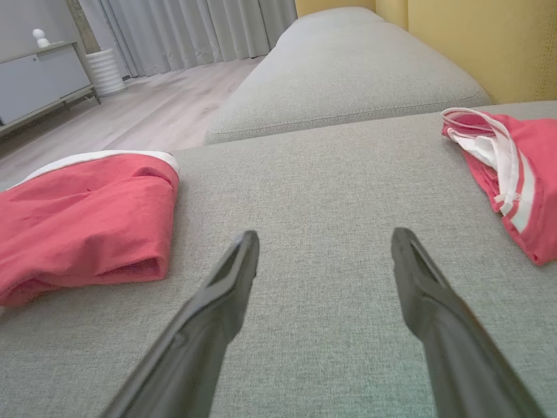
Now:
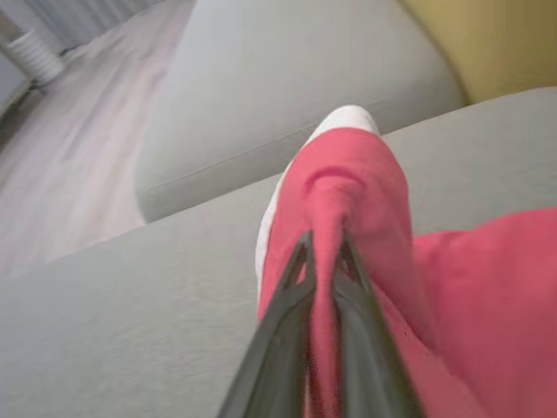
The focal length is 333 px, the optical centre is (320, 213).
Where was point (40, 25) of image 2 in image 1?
[116, 50]
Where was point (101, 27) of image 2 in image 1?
[167, 67]
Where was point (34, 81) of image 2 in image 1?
[93, 90]
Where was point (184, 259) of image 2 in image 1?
[271, 143]
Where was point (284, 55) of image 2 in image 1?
[356, 71]
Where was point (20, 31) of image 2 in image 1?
[99, 48]
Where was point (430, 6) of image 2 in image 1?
[477, 62]
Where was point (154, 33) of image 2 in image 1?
[215, 80]
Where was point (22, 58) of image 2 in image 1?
[92, 69]
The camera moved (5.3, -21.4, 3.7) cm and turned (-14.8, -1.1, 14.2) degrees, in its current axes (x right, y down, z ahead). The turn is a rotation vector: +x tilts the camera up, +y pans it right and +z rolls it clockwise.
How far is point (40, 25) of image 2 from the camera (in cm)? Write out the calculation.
Same point in image 1: (116, 50)
Lens distortion: too large to triangulate
Depth by eye ≈ 288.7 cm
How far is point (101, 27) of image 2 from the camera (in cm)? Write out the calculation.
Same point in image 1: (167, 67)
Lens distortion: too large to triangulate
Depth by eye ≈ 310.1 cm
